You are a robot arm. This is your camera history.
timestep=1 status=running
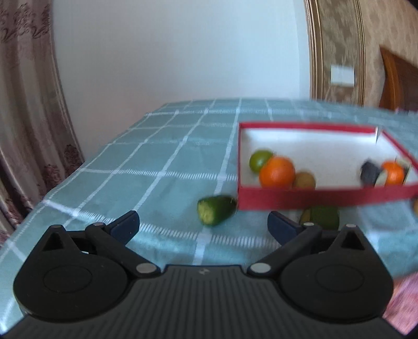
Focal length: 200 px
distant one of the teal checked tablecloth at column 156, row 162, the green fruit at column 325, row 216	The teal checked tablecloth.
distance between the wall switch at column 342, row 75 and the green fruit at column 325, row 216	960 mm.
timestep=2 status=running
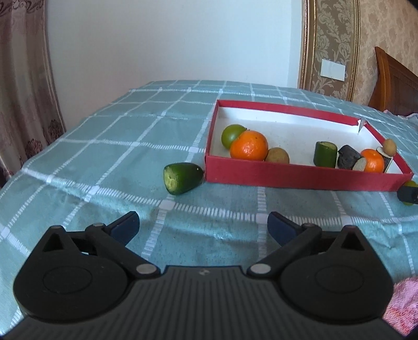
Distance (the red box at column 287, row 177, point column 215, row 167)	75 mm.
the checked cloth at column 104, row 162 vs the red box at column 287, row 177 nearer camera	The red box.
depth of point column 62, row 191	189 mm.
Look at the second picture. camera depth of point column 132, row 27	656 mm.
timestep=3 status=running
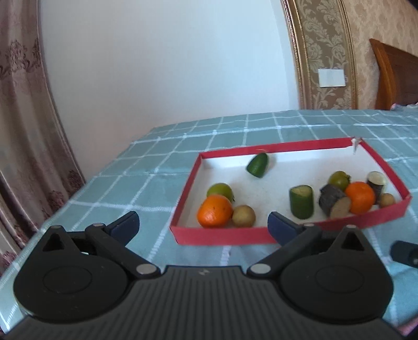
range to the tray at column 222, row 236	195 mm.
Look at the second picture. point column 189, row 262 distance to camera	132 mm.
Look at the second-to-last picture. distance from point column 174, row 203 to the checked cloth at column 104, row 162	126 mm.
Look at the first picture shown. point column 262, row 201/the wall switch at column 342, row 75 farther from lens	The wall switch at column 342, row 75.
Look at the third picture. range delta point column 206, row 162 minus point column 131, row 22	-320 mm.
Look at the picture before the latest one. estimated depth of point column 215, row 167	191 mm.
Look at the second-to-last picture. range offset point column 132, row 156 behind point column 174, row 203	69 mm.
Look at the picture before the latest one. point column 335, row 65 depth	721 mm.
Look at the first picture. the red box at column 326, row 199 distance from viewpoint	173 mm.
